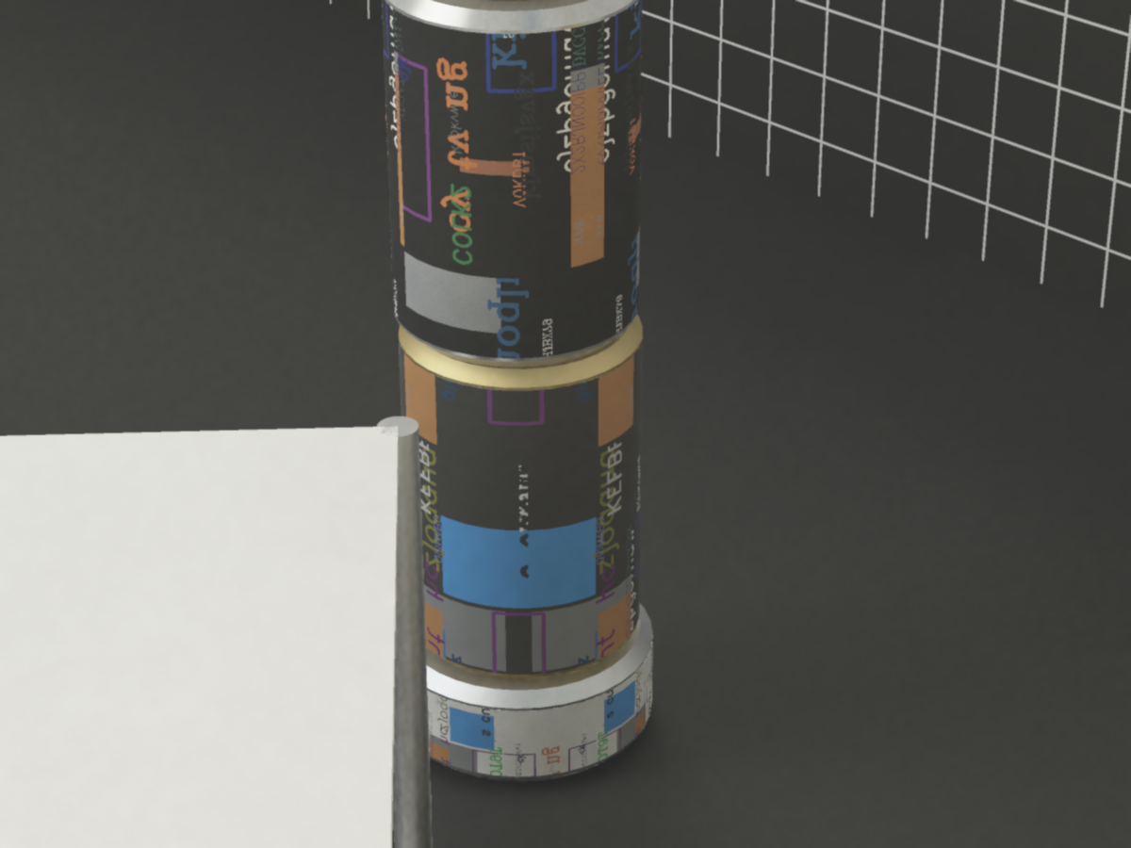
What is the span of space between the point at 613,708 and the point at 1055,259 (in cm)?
39.2

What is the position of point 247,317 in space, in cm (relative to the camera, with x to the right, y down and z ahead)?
(-13.3, -4.5, 115.0)

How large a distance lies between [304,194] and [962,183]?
0.983 feet

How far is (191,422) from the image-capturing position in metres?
1.071

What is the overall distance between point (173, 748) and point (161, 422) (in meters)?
0.531

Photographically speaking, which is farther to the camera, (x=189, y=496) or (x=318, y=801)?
(x=189, y=496)

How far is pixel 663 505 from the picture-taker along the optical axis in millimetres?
1015

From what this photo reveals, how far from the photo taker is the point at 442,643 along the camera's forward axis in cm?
85.5

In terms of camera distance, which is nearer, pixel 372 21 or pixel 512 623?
pixel 512 623

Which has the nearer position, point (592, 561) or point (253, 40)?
point (592, 561)

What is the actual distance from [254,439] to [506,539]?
178mm

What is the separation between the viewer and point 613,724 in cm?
86.6

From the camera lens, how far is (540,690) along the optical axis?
0.851 m

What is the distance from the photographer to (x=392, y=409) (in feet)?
3.543

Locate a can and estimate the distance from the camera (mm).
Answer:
(529, 506), 819 mm

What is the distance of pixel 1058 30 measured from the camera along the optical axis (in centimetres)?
112.1

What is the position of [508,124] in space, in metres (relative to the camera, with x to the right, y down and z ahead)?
(-0.016, -0.083, 0.760)

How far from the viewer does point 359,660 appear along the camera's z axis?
0.577 meters
